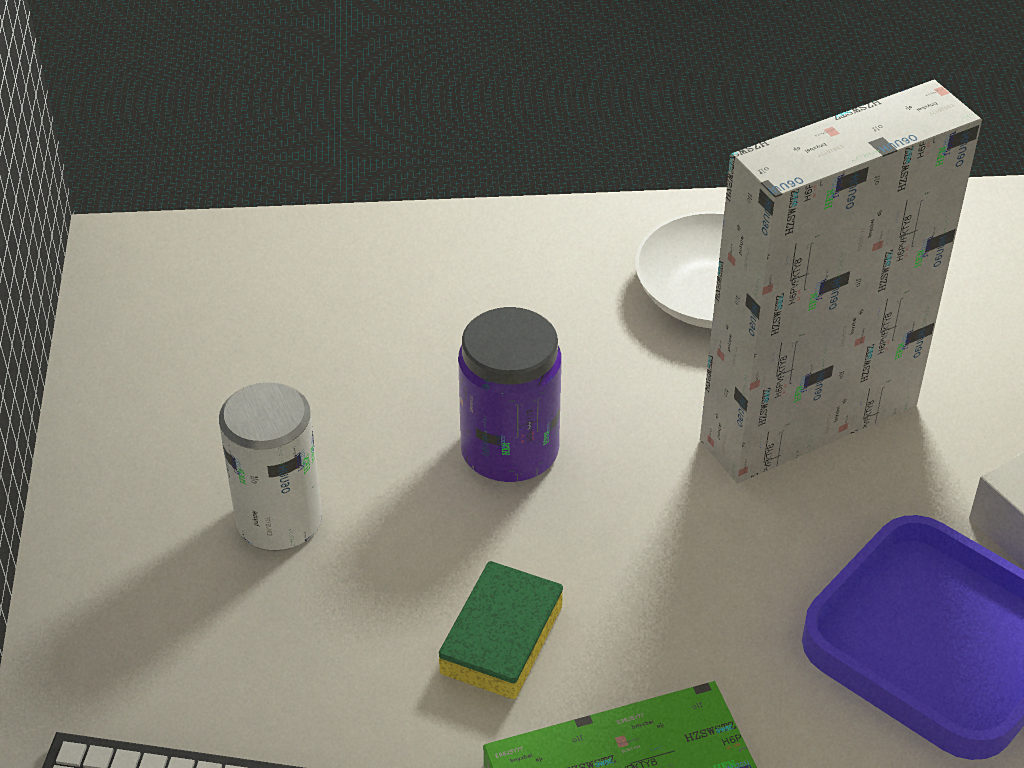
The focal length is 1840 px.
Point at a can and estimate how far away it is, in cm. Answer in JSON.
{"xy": [271, 465], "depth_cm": 131.8}
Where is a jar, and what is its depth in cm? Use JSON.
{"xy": [509, 394], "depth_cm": 136.2}
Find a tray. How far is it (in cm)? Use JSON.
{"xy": [927, 635], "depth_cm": 133.3}
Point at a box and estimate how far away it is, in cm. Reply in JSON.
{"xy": [832, 275], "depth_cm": 132.1}
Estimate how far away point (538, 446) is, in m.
1.41
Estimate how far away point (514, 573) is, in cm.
134.3
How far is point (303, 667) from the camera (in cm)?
131.7
